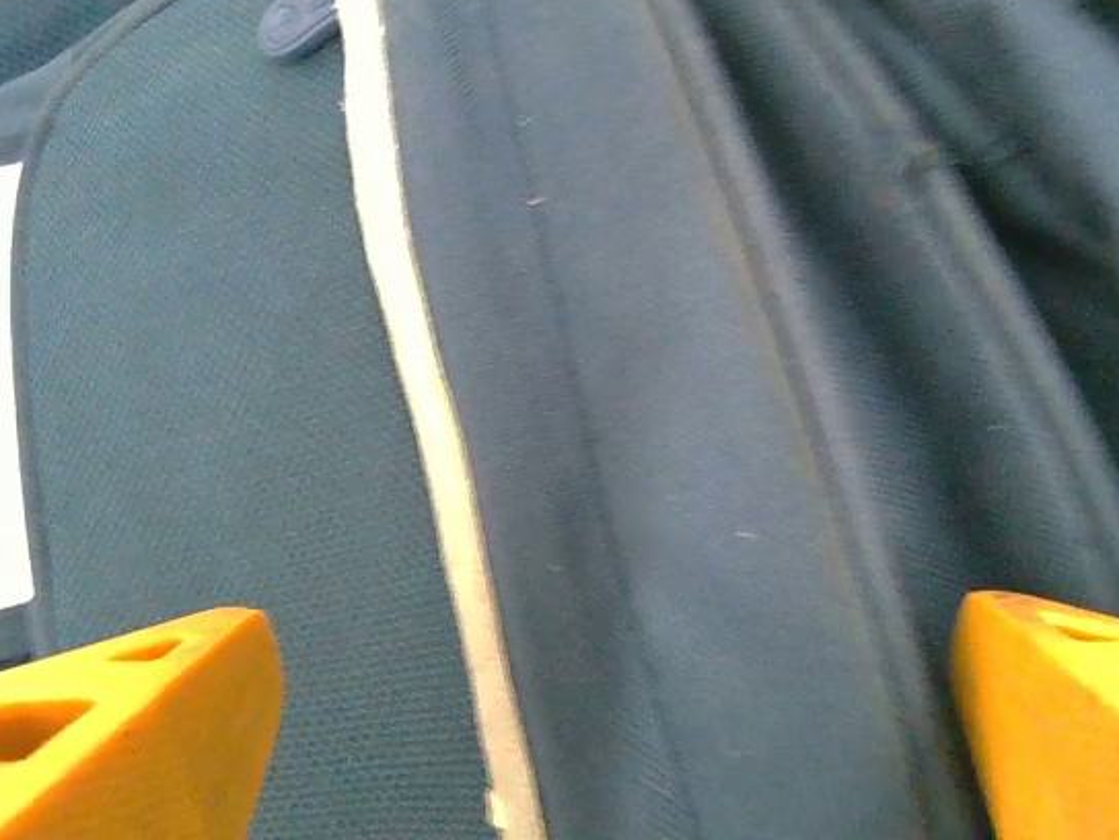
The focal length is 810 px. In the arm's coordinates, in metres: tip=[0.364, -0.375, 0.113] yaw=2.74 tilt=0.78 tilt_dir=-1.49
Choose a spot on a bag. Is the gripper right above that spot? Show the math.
Bag: at (593, 283)
Going straight down, the gripper lands at: (643, 623)
Offset right in the picture ~ -0.007 m
Offset up in the picture ~ 0.046 m
Picture right, in the arm's axes = (cos(yaw), sin(yaw)) = (cos(2.74), sin(2.74)) = (-0.920, 0.391)
Picture up, in the arm's axes = (-sin(yaw), cos(yaw)) = (-0.391, -0.920)
Move = offset right * picture right + offset up * picture up = -0.007 * (-0.920, 0.391) + 0.046 * (-0.391, -0.920) = (-0.012, -0.045) m
New position = tip + move = (0.364, -0.375) + (-0.012, -0.045) = (0.352, -0.420) m
Distance to move = sqrt((-0.012)**2 + (-0.045)**2) = 0.047 m
Lined up (within 0.02 m)? 0.047 >= 0.02, so no
